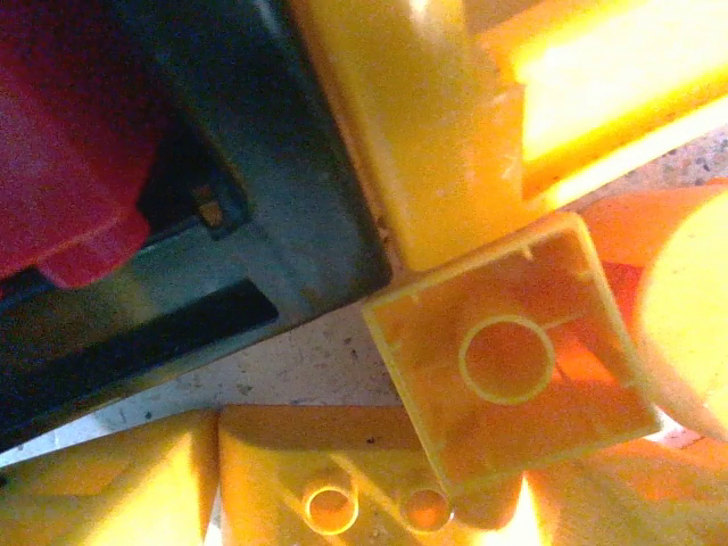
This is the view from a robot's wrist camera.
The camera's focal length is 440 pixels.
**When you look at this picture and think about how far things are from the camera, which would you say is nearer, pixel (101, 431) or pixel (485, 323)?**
pixel (485, 323)

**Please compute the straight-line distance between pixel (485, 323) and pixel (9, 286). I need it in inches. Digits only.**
2.2

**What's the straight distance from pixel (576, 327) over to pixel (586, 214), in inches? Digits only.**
1.5

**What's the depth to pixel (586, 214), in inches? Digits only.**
3.5

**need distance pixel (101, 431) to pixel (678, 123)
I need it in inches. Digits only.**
4.5

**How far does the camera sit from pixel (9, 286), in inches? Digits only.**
1.9

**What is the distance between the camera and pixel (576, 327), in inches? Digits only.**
2.4

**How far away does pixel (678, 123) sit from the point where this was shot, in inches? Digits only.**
2.0

